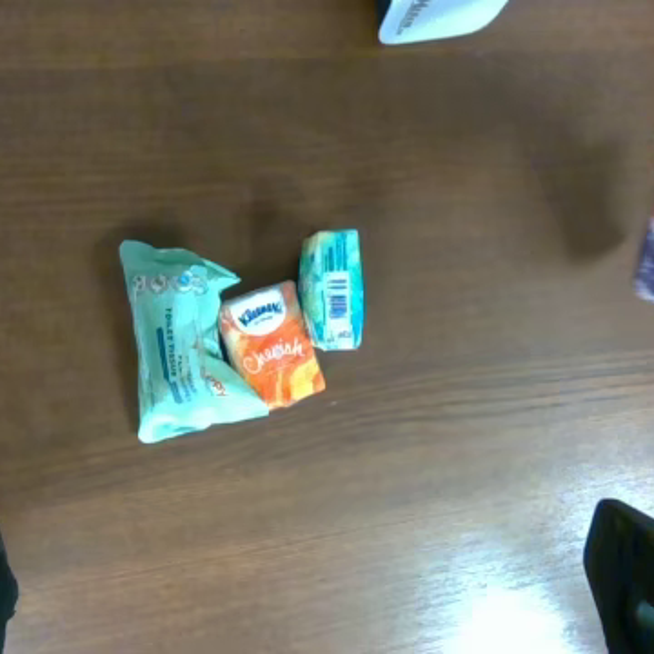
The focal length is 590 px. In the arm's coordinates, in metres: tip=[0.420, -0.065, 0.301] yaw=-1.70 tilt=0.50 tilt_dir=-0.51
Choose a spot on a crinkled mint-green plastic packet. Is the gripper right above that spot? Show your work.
Crinkled mint-green plastic packet: pixel (195, 393)
Going straight down, the gripper lands at: (209, 385)
Gap right in the picture ≈ -0.008 m
Gap up in the picture ≈ -0.005 m
Picture right, in the arm's axes = (cos(yaw), sin(yaw)) = (cos(-1.70), sin(-1.70)) = (-0.129, -0.992)
Picture up, in the arm's axes = (-sin(yaw), cos(yaw)) = (0.992, -0.129)
Move = gap right × picture right + gap up × picture up = -0.008 × (-0.129, -0.992) + (-0.005) × (0.992, -0.129) = (-0.004, 0.009) m
Goal = tip + move = (0.420, -0.065) + (-0.004, 0.009) = (0.416, -0.056) m
Distance to move = √((-0.004)² + 0.009²) = 0.010 m
Lined up (within 0.02 m)? 0.010 < 0.02, so yes
